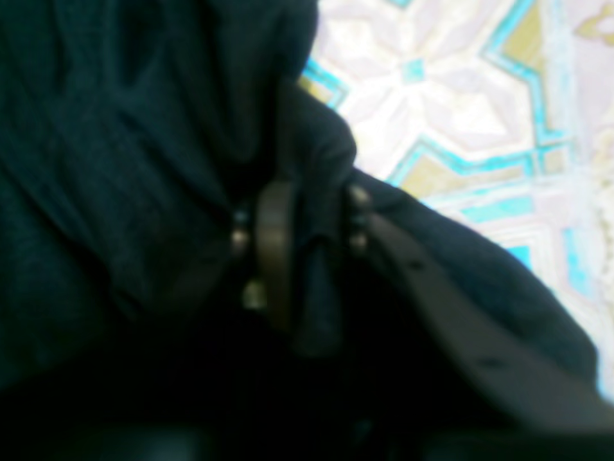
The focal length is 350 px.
<question>depth of point (460, 120)
Give it in cm. Number only.</question>
<answer>11.0</answer>
<question>Report the depth value at point (93, 162). Give it in cm. Number only.</question>
<answer>11.8</answer>
<question>More than 24 cm between the camera and point (368, 31)?</question>
<answer>no</answer>
<question>Taking depth into account, what's the distance between point (368, 31) and point (37, 218)? Give it in cm. Number only.</question>
<answer>13.2</answer>
<question>Tell me how far into the scene point (37, 218) sits, measured from the camera. Give it in cm. Number only.</question>
<answer>12.6</answer>
<question>Could you work out the distance between point (460, 120) and point (611, 289)? Give it in cm. Number only.</question>
<answer>6.7</answer>
<question>What's the depth to point (354, 55)? Give it in cm. Number only.</question>
<answer>11.7</answer>
